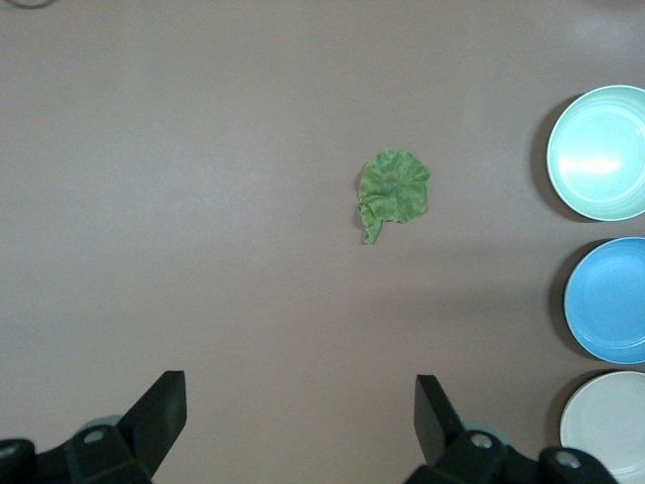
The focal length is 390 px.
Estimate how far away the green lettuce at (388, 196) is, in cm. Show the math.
Real size ≈ 10.3 cm
Edge pixels: (360, 193), (426, 201)
Apparent size = √((426 − 360)² + (201 − 193)²) = 66 px
Distance from the camera = focal length × real size / apparent size = 390 × 10.3 / 66 = 60.9 cm
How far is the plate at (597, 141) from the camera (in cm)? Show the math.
Real size ≈ 19.0 cm
Edge pixels: (595, 90), (595, 219)
Apparent size = 219 − 90 = 129 px
Distance from the camera = focal length × real size / apparent size = 390 × 19.0 / 129 = 57.4 cm
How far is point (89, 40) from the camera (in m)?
0.593
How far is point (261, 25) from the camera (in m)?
0.589
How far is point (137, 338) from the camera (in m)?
0.626
